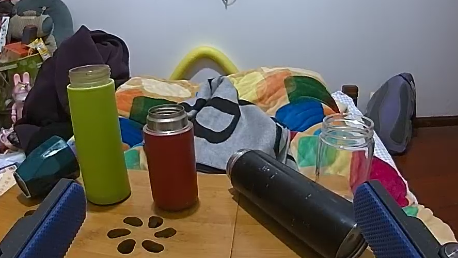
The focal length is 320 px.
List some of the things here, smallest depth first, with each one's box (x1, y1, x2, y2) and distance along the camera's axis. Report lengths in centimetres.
clear glass jar: [315, 114, 374, 191], 31.9 cm
red bottle: [144, 104, 198, 211], 35.0 cm
green bottle: [67, 65, 131, 205], 35.0 cm
gray cloth: [182, 77, 295, 173], 69.2 cm
colorful blanket: [116, 68, 340, 170], 96.2 cm
gray backpack: [365, 73, 416, 155], 160.7 cm

